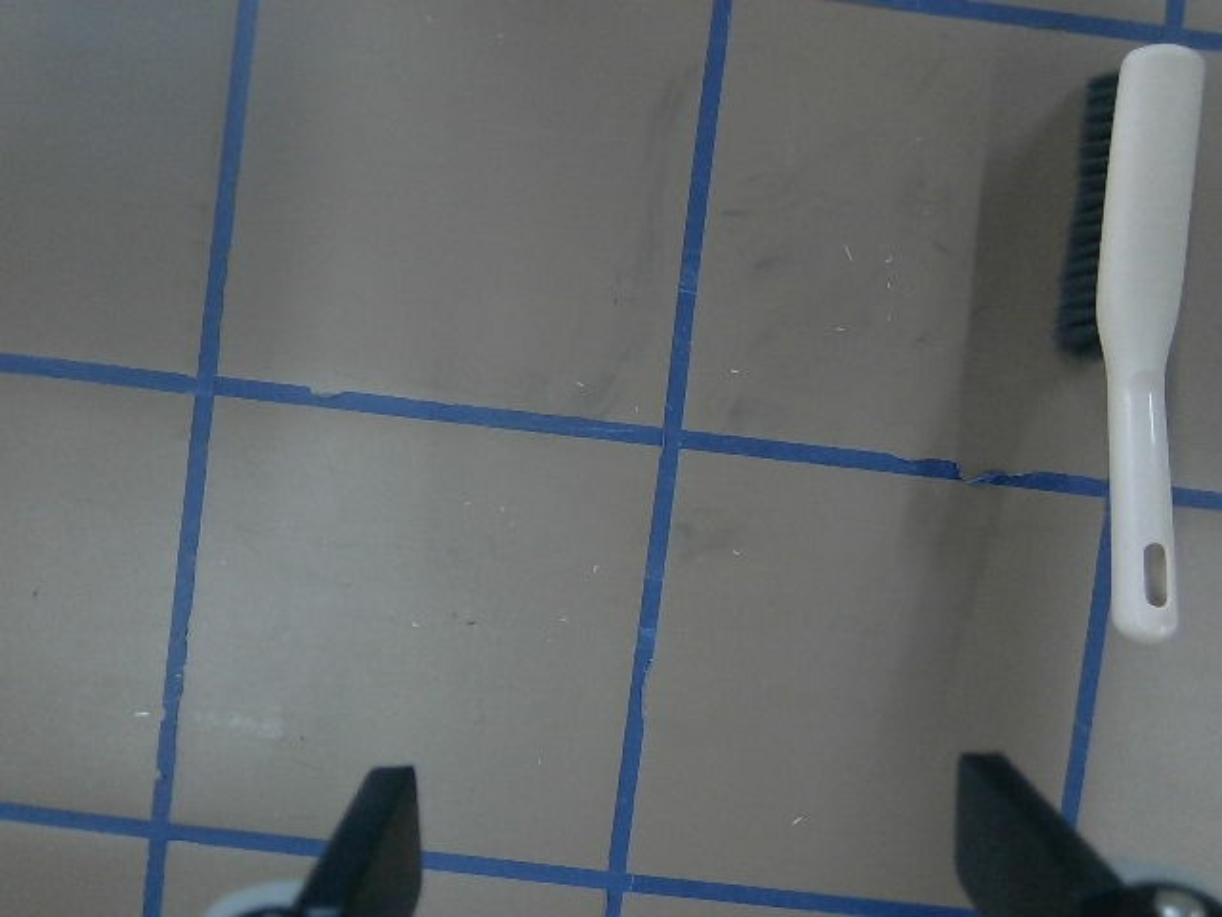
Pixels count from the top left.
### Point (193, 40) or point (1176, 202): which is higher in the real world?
point (1176, 202)

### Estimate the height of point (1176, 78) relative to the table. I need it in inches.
2.1 inches

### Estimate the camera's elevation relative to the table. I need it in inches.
18.3 inches

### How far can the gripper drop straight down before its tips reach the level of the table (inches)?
12.1 inches

